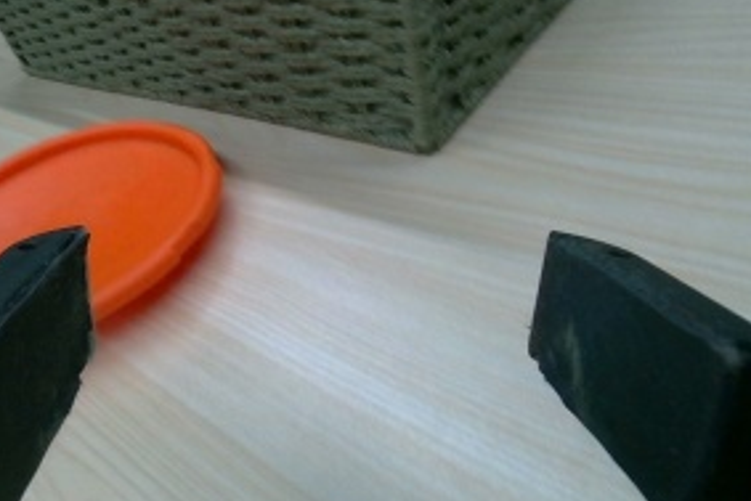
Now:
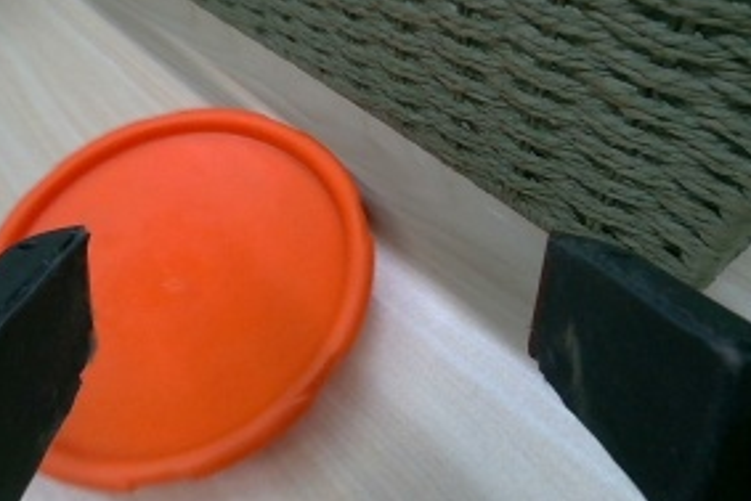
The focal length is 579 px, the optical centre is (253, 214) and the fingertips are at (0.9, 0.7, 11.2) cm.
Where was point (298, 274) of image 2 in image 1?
[169, 207]
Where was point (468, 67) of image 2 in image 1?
[254, 30]
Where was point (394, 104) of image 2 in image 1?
[228, 90]
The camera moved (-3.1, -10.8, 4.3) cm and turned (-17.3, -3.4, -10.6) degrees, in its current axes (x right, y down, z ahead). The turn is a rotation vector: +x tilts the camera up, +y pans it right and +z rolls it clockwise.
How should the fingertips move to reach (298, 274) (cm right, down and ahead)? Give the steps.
Match in image 1: (169, 207)
Lens distortion: small
Corrected for the turn = (169, 207) rotated by (17.3, 3.4, 10.6) degrees = (220, 14)
Shift in y = 14 - 274 = -260 px
Pixels from centre = 14 - 214 = -200 px
Depth = (focal length * move down - pixels from centre * move ahead) / shift = (579 * (-10.8) - (-200) * 4.3) / (-260) = (-6253.2 - (-860)) / (-260) = -5393.2 / (-260) = 20.7 cm
Right of the camera = (x - centre x) * depth / focal length = (298 - 253) * 20.7 / 579 = 1.6 cm
Down from the camera = (y - centre y) * depth / focal length = (274 - 214) * 20.7 / 579 = 2.1 cm
Offset = (right, down, depth) - fingertips = (1.6, 2.1, 20.7) - (0.9, 0.7, 11.2) = (0.7, 1.4, 9.5) cm
If I closed now, would that point be between the fingertips? no
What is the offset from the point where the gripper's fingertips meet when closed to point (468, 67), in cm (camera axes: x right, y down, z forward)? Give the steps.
Match in image 1: (254, 30)
Lens distortion: small
Corrected for the turn = (254, 30) rotated by (17.3, 3.4, 10.6) degrees = (349, -183)
Shift in y = -183 - 67 = -250 px
Pixels from centre = -183 - 214 = -397 px
Depth = (focal length * move down - pixels from centre * move ahead) / shift = (579 * (-10.8) - (-397) * 4.3) / (-250) = (-6253.2 - (-1707.1)) / (-250) = -4546.1 / (-250) = 18.2 cm
Right of the camera = (x - centre x) * depth / focal length = (468 - 253) * 18.2 / 579 = 6.8 cm
Down from the camera = (y - centre y) * depth / focal length = (67 - 214) * 18.2 / 579 = -4.6 cm
Offset = (right, down, depth) - fingertips = (6.8, -4.6, 18.2) - (0.9, 0.7, 11.2) = (5.9, -5.3, 7.0) cm
If I closed now, would that point be between the fingertips? no
